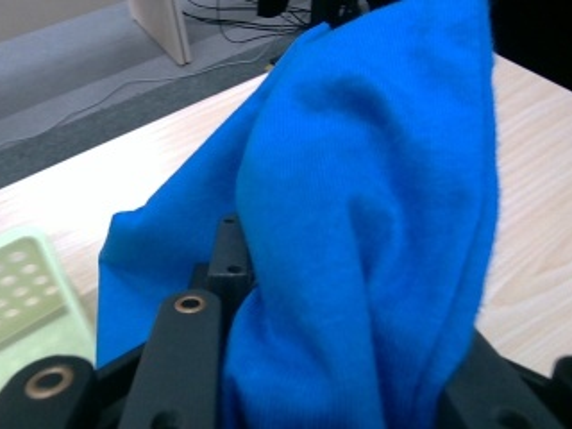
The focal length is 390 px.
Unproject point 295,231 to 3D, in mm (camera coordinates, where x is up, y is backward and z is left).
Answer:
(-3, -72, -2)

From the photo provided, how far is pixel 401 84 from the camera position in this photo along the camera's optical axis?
0.08 meters

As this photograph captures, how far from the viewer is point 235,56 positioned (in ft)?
5.80

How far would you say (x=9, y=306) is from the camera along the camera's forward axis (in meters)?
0.26

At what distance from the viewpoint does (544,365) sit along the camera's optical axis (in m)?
0.28

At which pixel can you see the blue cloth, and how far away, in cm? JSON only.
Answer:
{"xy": [356, 222], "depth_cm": 7.2}

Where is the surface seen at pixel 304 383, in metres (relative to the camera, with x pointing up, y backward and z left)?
(-0.027, -0.063, -0.003)

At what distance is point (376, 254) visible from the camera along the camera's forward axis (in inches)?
2.79

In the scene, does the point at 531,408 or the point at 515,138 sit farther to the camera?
the point at 515,138

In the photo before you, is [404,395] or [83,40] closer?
[404,395]

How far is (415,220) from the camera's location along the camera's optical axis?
71 millimetres

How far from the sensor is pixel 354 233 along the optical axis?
0.236ft

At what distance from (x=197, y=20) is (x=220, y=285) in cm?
217.0

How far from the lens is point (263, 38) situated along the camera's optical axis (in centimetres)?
185.8

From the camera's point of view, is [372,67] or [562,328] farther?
[562,328]

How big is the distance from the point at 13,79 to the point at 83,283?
1.89 meters

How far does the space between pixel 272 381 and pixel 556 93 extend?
51.2 cm
